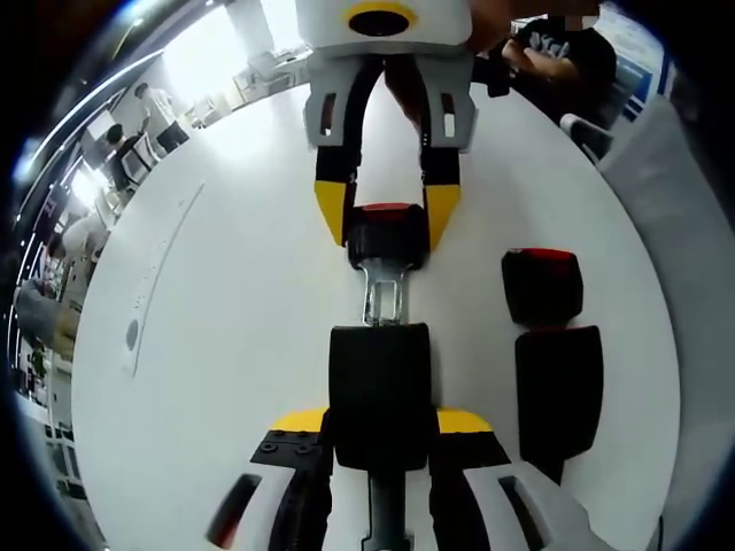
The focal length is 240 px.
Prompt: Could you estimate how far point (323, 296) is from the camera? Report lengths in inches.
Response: 6.2 inches

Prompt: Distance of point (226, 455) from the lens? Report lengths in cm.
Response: 11.6 centimetres

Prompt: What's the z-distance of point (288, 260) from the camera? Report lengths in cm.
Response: 17.4 centimetres

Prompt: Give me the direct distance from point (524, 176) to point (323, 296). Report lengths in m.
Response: 0.212 metres

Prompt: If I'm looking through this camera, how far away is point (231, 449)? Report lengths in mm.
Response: 118 millimetres

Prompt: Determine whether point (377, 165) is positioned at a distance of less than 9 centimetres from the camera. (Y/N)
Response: N

